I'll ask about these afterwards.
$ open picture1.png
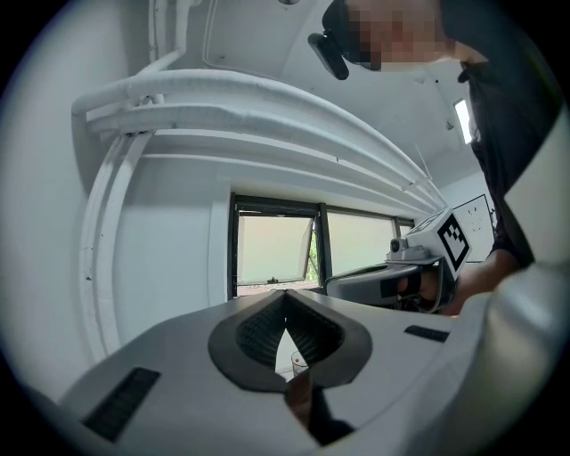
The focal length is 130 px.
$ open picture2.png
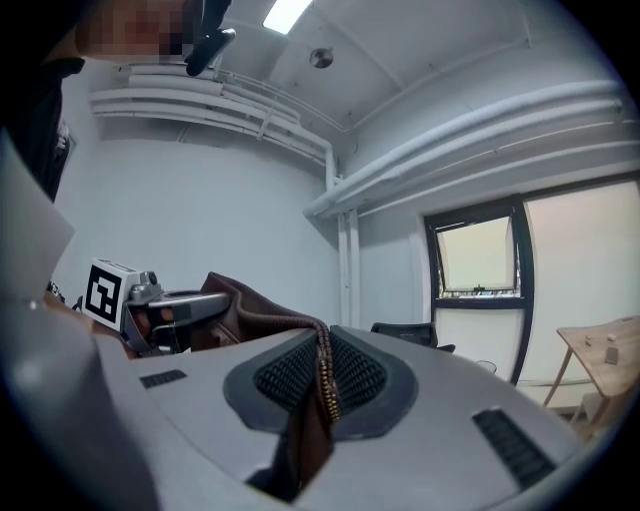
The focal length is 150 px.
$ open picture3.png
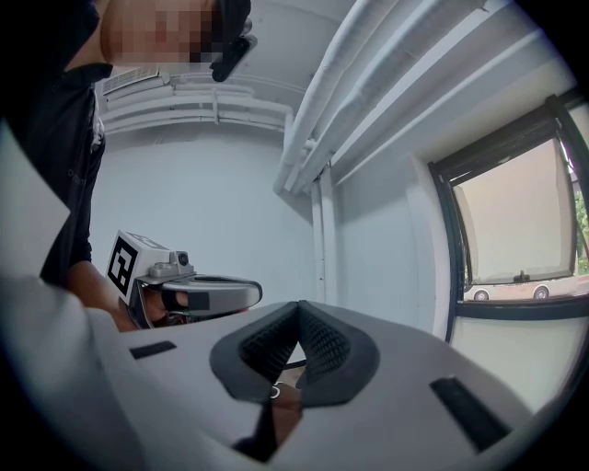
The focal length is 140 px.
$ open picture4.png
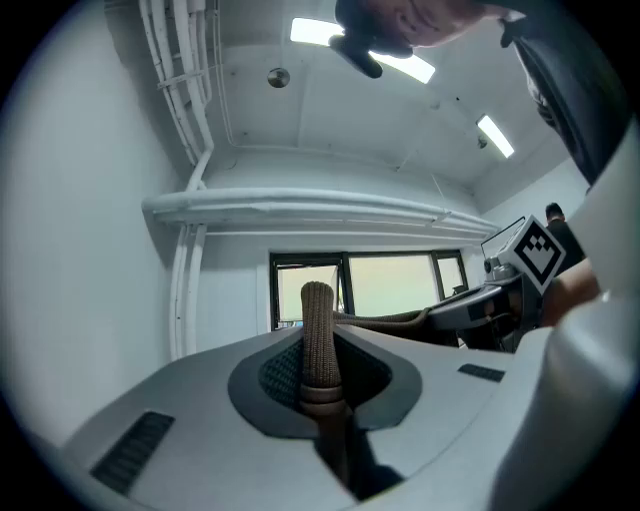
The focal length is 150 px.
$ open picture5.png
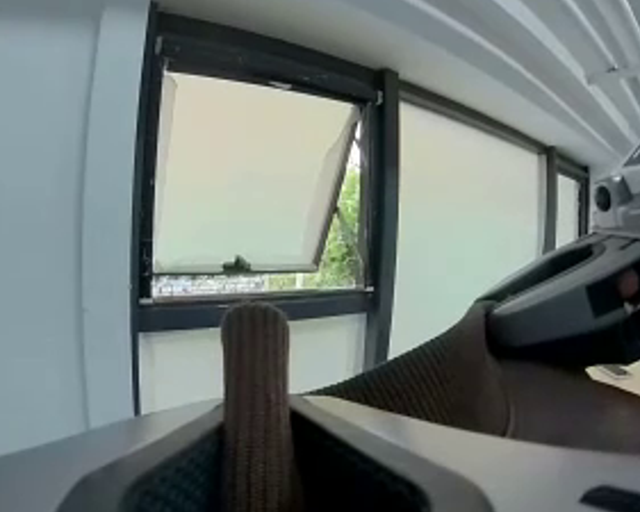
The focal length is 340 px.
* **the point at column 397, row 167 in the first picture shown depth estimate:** 42.2 in
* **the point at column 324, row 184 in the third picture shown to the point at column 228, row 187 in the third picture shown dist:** 38.3 in
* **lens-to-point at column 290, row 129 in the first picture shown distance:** 28.5 in
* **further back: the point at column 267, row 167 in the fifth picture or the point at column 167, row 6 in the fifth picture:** The point at column 267, row 167 in the fifth picture
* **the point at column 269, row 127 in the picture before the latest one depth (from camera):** 62.3 in
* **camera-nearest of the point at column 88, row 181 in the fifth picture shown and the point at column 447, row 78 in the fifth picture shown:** The point at column 88, row 181 in the fifth picture shown
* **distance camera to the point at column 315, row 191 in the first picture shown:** 44.7 in
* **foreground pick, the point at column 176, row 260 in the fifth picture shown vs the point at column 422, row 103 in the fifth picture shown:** The point at column 176, row 260 in the fifth picture shown
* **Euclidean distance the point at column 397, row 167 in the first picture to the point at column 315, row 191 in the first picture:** 37.0 in
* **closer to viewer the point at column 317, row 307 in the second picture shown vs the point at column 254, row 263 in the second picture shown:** The point at column 254, row 263 in the second picture shown
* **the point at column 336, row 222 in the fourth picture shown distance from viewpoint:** 66.1 in
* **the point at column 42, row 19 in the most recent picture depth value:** 17.6 in
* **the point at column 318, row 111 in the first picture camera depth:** 23.2 in
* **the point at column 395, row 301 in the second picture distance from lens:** 55.7 in
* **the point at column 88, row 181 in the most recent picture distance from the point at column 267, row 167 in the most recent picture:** 31.2 in
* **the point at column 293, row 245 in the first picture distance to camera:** 57.5 in
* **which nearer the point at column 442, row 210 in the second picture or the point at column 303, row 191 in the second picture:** The point at column 442, row 210 in the second picture
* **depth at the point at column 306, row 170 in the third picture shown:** 44.4 in
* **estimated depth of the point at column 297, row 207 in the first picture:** 51.8 in
